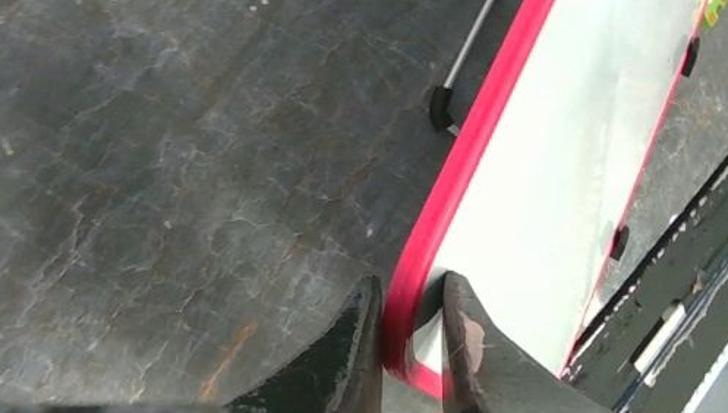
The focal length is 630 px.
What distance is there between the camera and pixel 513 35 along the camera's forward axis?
0.460 ft

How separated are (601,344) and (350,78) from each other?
25.9 centimetres

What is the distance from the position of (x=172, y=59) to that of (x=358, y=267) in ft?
0.464

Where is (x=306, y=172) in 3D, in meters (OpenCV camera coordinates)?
(-0.029, -0.018, 0.338)

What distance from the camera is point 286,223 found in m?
0.333

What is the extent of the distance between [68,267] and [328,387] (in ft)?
0.781

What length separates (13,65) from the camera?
279mm

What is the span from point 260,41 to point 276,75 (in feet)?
0.060

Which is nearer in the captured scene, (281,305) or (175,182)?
(175,182)

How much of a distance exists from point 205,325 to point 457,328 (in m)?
0.228

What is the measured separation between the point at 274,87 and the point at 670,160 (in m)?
0.317

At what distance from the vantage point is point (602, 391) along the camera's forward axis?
0.437 meters

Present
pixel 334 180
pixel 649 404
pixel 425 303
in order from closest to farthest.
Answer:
pixel 425 303 → pixel 334 180 → pixel 649 404

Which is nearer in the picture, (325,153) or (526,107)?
(526,107)

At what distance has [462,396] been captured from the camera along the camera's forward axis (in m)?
0.081

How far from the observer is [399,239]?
0.362m

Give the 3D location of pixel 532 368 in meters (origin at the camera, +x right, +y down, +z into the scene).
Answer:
(0.024, 0.023, 0.089)

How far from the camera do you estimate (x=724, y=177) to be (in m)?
0.503

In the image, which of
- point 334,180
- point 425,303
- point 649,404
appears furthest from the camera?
point 649,404

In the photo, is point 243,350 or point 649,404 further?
point 649,404

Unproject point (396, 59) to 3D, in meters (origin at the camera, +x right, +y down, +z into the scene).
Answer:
(0.019, -0.084, 0.362)

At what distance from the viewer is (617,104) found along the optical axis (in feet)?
0.651

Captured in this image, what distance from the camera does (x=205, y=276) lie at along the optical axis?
0.314m
